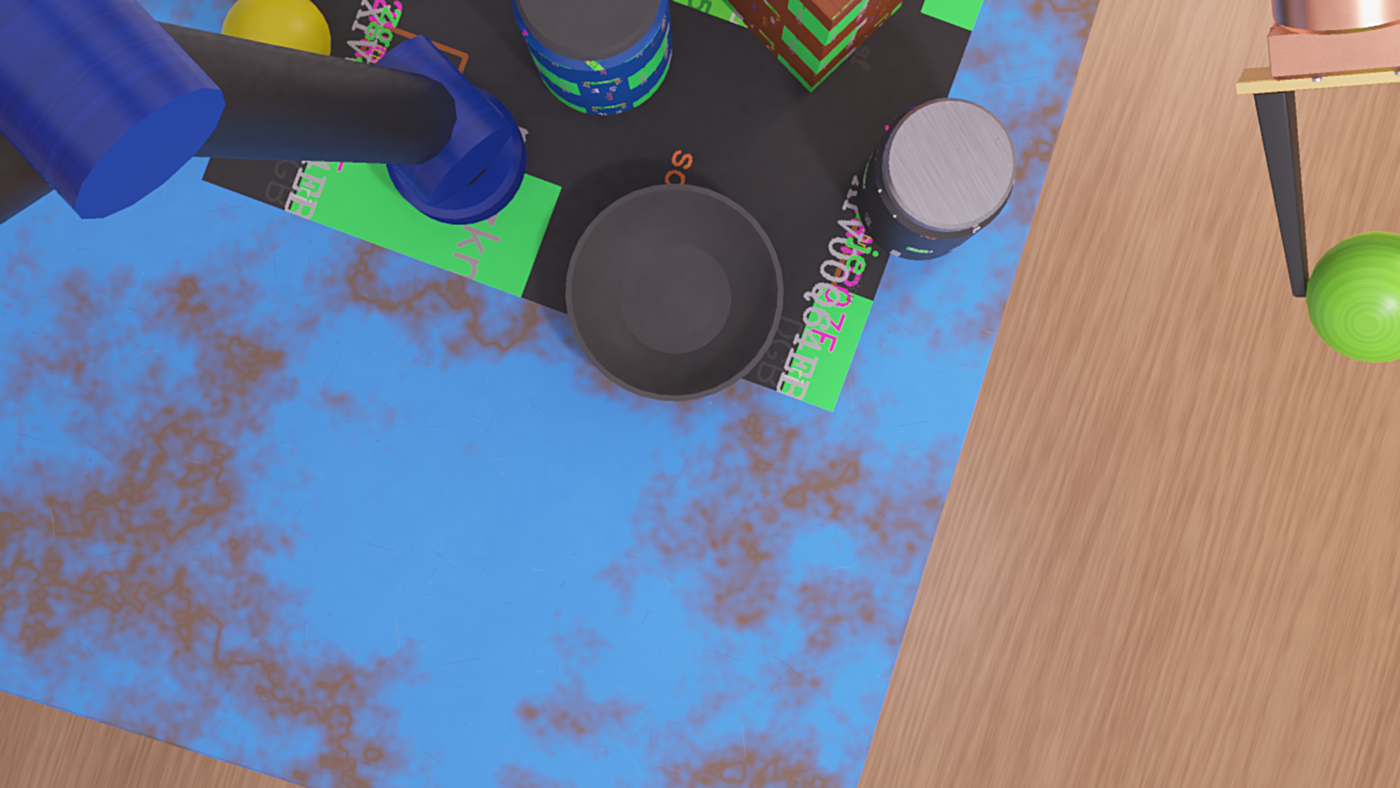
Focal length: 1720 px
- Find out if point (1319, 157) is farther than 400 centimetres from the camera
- nope
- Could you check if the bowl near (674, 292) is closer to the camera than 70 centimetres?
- nope
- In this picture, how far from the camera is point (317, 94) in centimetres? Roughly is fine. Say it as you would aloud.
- sixty-three centimetres
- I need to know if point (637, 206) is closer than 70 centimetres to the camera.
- nope
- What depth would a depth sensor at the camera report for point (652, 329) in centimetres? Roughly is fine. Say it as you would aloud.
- ninety-three centimetres
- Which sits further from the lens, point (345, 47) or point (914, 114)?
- point (345, 47)
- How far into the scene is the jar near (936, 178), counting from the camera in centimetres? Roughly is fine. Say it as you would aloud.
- eighty-one centimetres
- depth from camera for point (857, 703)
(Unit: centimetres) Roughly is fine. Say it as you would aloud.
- ninety-three centimetres
